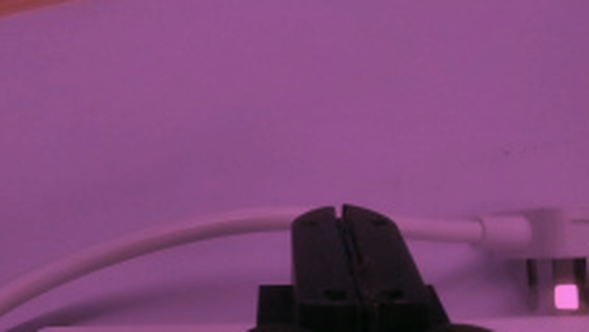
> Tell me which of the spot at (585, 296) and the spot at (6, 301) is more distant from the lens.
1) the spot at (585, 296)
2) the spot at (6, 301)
1)
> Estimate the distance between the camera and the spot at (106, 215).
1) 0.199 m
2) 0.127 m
1)
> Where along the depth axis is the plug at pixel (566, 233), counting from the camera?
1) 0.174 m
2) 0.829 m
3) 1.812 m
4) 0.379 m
1)
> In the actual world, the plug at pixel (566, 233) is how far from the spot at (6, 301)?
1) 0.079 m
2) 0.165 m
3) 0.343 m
2)
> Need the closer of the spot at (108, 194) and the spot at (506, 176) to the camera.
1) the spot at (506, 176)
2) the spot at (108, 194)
2)
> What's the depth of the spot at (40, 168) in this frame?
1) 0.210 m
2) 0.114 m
1)
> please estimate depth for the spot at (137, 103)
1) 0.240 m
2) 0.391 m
1)
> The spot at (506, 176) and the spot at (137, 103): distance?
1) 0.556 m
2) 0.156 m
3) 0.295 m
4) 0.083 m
2)
